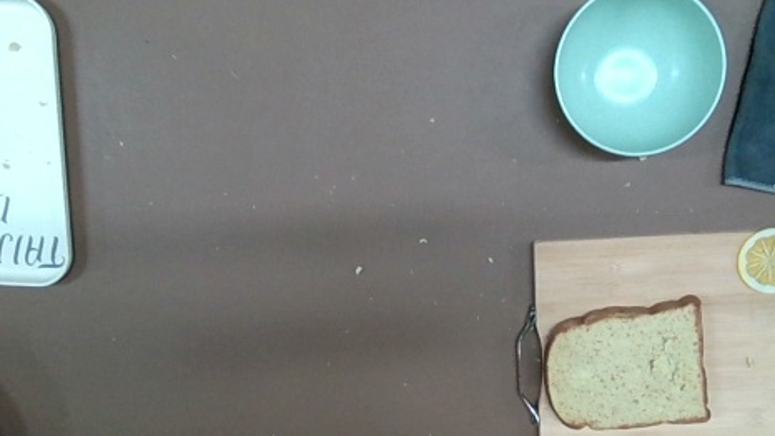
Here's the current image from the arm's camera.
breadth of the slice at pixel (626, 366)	0.139 metres.
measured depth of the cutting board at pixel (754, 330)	0.576 metres.
